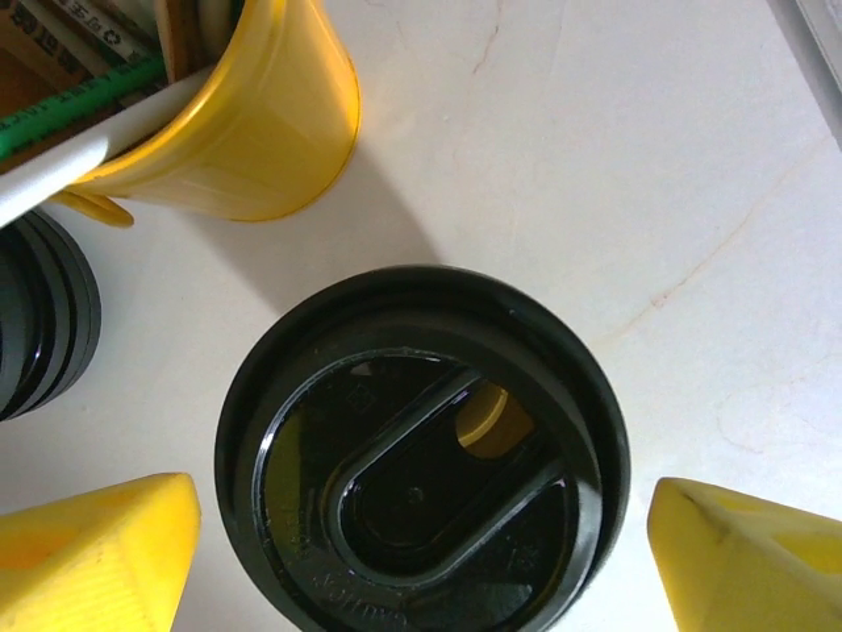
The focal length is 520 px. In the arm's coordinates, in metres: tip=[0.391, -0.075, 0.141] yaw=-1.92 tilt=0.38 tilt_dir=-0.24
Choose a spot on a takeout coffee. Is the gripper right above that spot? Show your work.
Takeout coffee: at (421, 461)
Going straight down, the gripper lands at: (426, 488)
Offset right in the image ≈ -0.001 m
Offset up in the image ≈ 0.005 m
Image right, in the arm's axes = (cos(yaw), sin(yaw)) = (cos(-1.92), sin(-1.92)) = (-0.342, -0.940)
Image up, in the arm's axes = (-sin(yaw), cos(yaw)) = (0.940, -0.342)
Move = offset right × image right + offset up × image up = -0.001 × (-0.342, -0.940) + 0.005 × (0.940, -0.342) = (0.005, -0.001) m
Target = tip + move = (0.391, -0.075) + (0.005, -0.001) = (0.396, -0.076) m
Length of the move = √(0.005² + (-0.001)²) = 0.005 m
Lined up (within 0.02 m)? 0.005 < 0.02, so yes
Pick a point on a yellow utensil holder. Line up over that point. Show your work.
Yellow utensil holder: at (250, 119)
Going straight down, the gripper lands at: (426, 488)
Offset right in the image ≈ -0.043 m
Offset up in the image ≈ 0.078 m
Image right, in the arm's axes = (cos(yaw), sin(yaw)) = (cos(-1.92), sin(-1.92)) = (-0.342, -0.940)
Image up, in the arm's axes = (-sin(yaw), cos(yaw)) = (0.940, -0.342)
Move = offset right × image right + offset up × image up = -0.043 × (-0.342, -0.940) + 0.078 × (0.940, -0.342) = (0.088, 0.014) m
Target = tip + move = (0.391, -0.075) + (0.088, 0.014) = (0.479, -0.061) m
Length of the move = √(0.088² + 0.014²) = 0.089 m
Lined up before the move (within 0.02 m)? 0.089 ≥ 0.02, so no
